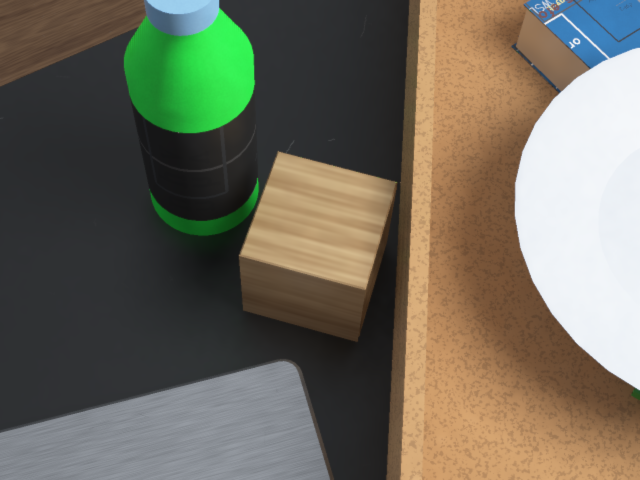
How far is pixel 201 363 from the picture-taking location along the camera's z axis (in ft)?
1.666

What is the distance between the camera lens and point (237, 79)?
451mm

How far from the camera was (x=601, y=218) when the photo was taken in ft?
1.668

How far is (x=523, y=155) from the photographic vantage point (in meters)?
0.503

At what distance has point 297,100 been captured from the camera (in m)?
0.585

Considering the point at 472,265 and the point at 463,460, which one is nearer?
the point at 463,460

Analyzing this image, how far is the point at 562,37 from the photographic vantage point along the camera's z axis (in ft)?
1.845

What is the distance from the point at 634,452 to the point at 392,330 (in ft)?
0.414

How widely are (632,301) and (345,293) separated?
0.134 meters

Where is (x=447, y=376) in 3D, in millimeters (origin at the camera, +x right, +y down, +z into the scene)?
(61, 65, 505)

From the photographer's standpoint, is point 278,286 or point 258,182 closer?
point 278,286

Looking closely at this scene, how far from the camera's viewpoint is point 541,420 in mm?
496

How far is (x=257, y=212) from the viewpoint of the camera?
0.482 metres

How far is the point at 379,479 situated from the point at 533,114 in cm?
22.3

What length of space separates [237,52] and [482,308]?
0.584ft

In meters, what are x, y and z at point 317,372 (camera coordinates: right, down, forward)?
(-0.001, 0.064, 0.507)

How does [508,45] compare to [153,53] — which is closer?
[153,53]

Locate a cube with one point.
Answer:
[316,245]
